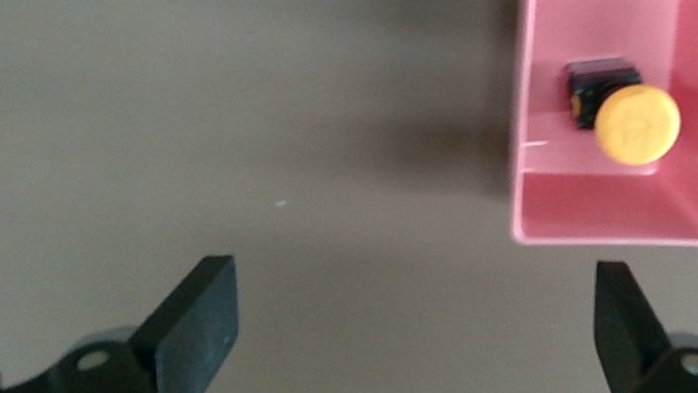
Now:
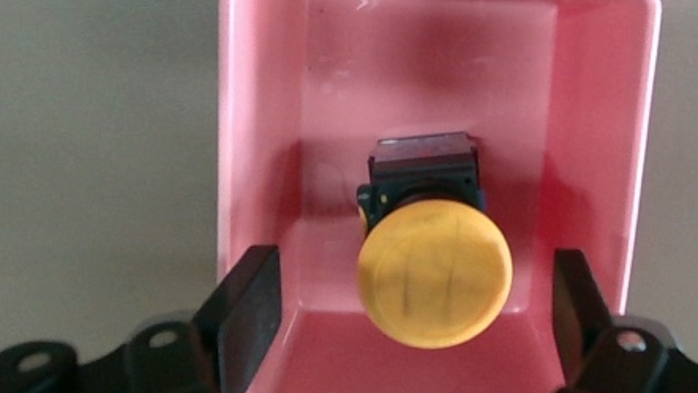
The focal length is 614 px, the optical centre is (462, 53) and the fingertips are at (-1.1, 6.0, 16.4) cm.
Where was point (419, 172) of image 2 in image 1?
[608, 78]
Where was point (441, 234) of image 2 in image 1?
[644, 101]
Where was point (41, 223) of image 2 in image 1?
[363, 114]
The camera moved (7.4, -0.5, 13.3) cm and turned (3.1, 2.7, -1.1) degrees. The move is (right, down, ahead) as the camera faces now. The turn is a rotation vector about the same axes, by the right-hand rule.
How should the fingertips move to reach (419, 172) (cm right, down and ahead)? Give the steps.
Same point in image 1: (608, 78)
Lens distortion: small
Corrected for the turn = (608, 78) rotated by (-3.1, -2.7, 1.1) degrees = (577, 113)
Shift in x = 577 - 419 = 158 px
Pixels from centre = 577 - 462 = 115 px
Depth = (focal length * move right - pixels from centre * move ahead) / shift = (614 * 7.4 - 115 * 13.3) / 158 = (4543.6 - 1529.5) / 158 = 3014.1 / 158 = 19.1 cm
Right of the camera = (x - centre x) * depth / focal length = (419 - 462) * 19.1 / 614 = -1.3 cm
Down from the camera = (y - centre y) * depth / focal length = (172 - 53) * 19.1 / 614 = 3.7 cm
From the fingertips = (right, down, depth) - fingertips = (-1.3, 3.7, 19.1) - (-1.1, 6.0, 16.4) = (-0.2, -2.3, 2.7) cm
Would the fingertips close on that exact spot? no
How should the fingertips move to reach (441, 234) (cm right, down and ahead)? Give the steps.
Same point in image 1: (644, 101)
Lens distortion: small
Corrected for the turn = (644, 101) rotated by (-3.1, -2.7, 1.1) degrees = (613, 137)
Shift in x = 613 - 441 = 172 px
Pixels from centre = 613 - 462 = 151 px
Depth = (focal length * move right - pixels from centre * move ahead) / shift = (614 * 7.4 - 151 * 13.3) / 172 = (4543.6 - 2008.3) / 172 = 2535.3 / 172 = 14.7 cm
Right of the camera = (x - centre x) * depth / focal length = (441 - 462) * 14.7 / 614 = -0.5 cm
Down from the camera = (y - centre y) * depth / focal length = (234 - 53) * 14.7 / 614 = 4.3 cm
From the fingertips = (right, down, depth) - fingertips = (-0.5, 4.3, 14.7) - (-1.1, 6.0, 16.4) = (0.6, -1.7, -1.7) cm
Would the fingertips close on that exact spot? maybe
